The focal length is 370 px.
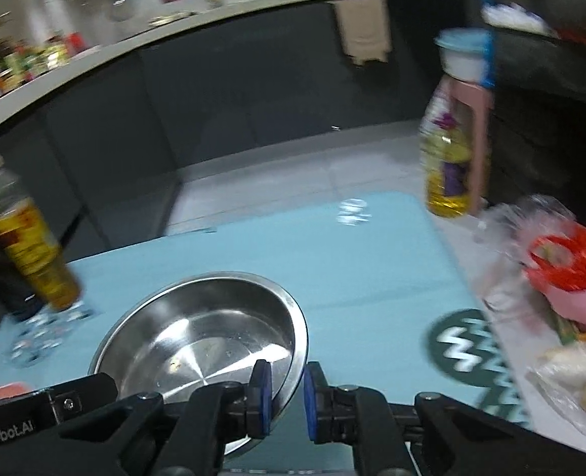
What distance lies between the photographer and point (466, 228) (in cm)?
116.0

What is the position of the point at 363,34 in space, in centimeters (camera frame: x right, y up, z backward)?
(27.7, 81.4, -132.3)

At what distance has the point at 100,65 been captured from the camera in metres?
1.09

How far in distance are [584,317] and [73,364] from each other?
956 mm

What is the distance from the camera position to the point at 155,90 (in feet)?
5.01

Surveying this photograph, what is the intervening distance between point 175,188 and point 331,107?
810mm

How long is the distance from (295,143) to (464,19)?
1.01 meters

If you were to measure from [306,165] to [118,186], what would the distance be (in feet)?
2.85

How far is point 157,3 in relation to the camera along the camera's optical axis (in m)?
1.73

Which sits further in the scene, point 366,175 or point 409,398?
point 366,175

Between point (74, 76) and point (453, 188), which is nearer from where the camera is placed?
point (74, 76)

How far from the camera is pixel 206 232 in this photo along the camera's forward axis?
47.1 centimetres

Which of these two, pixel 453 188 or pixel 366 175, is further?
pixel 366 175

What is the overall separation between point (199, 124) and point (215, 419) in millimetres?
1724

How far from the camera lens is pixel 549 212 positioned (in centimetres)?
76.4

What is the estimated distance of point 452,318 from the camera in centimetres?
29.6

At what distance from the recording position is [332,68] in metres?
1.52

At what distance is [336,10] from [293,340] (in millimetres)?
1467

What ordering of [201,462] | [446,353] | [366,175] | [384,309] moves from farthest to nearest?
[366,175] → [384,309] → [446,353] → [201,462]

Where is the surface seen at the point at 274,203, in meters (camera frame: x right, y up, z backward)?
(-0.076, 0.141, -1.520)

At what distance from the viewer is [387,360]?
0.28m

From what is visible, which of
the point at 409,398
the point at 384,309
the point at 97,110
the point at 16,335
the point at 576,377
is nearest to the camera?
the point at 409,398

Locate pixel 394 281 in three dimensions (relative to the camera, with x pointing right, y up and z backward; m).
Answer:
(0.096, -0.040, -0.344)
